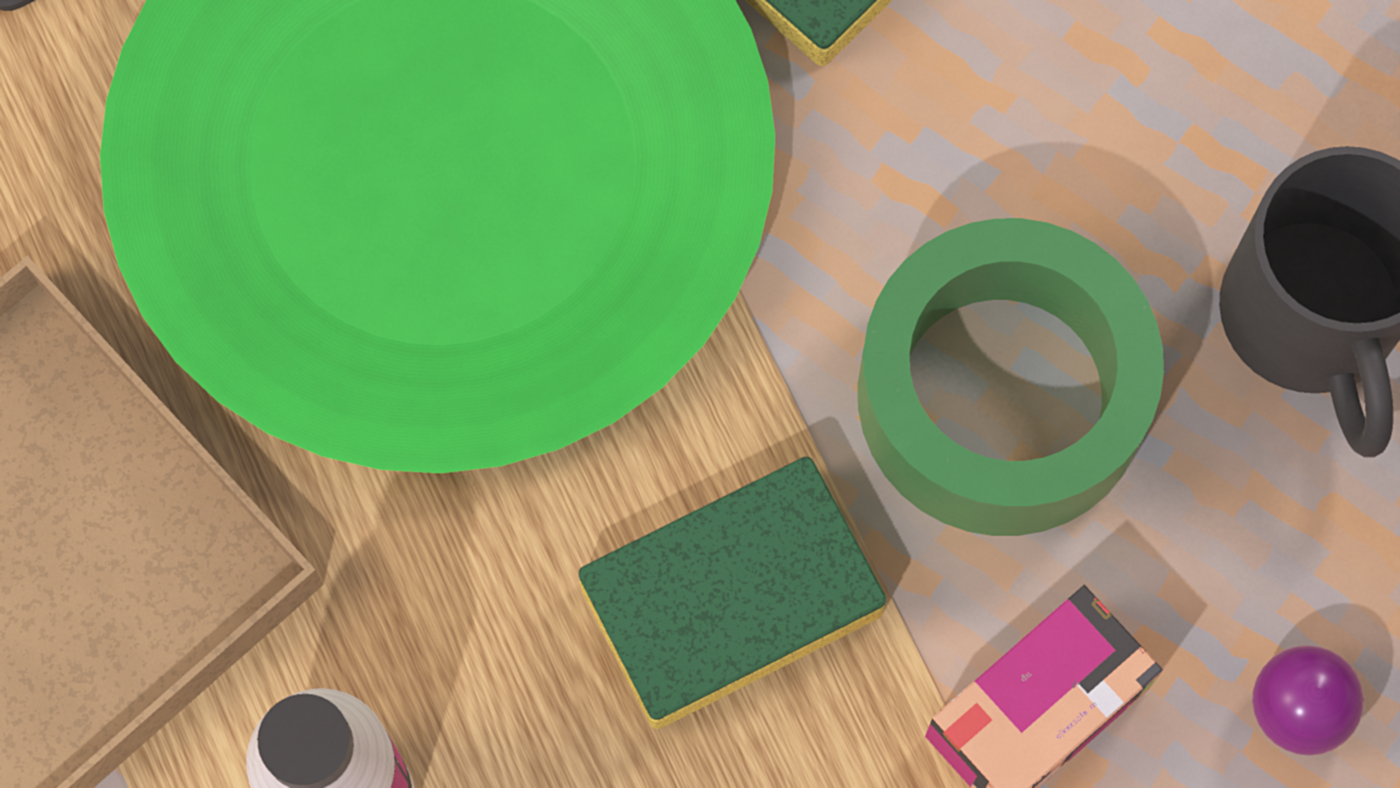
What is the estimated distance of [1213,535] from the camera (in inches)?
47.00

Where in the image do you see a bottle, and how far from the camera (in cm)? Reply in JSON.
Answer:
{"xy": [323, 745], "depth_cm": 103.2}

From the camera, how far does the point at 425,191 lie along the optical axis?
4.020ft

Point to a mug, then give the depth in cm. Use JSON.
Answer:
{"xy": [1332, 276], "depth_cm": 121.7}

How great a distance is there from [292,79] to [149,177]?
6.9 centimetres

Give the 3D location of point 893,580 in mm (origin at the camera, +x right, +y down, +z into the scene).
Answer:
(72, 70, 1189)

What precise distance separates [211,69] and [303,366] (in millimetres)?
126

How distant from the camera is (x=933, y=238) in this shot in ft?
4.02

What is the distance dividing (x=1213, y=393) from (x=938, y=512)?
117 millimetres

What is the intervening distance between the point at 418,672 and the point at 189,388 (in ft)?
0.46

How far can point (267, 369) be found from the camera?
3.920ft

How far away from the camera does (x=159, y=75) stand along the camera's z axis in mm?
1225

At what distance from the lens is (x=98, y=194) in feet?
4.03

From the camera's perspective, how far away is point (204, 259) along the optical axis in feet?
3.97

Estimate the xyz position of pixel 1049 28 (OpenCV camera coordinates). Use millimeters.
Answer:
(137, -143, 1249)

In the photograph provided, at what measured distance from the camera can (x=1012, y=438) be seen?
1.20 meters

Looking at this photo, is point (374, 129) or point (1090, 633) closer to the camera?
point (1090, 633)
